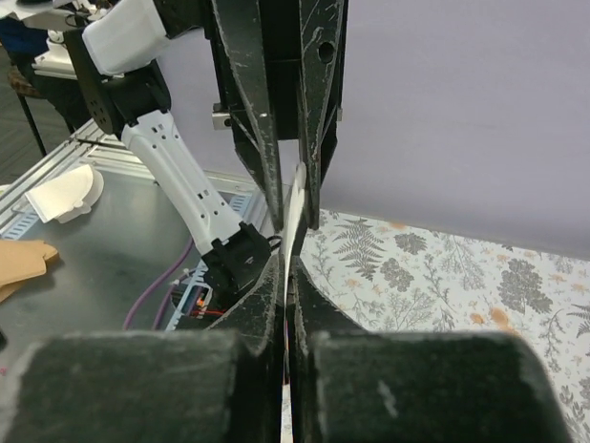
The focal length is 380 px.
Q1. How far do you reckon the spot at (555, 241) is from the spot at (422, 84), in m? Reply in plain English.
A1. The spot at (555, 241) and the spot at (422, 84) are 0.454 meters apart.

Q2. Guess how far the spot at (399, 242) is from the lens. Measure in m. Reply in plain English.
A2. The spot at (399, 242) has a depth from the camera of 0.722 meters.

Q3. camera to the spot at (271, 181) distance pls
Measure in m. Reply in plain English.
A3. The camera's distance to the spot at (271, 181) comes out to 0.170 meters.

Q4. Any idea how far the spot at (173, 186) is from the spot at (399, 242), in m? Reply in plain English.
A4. The Euclidean distance from the spot at (173, 186) to the spot at (399, 242) measures 0.439 meters.

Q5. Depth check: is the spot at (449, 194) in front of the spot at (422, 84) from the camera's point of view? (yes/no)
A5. No

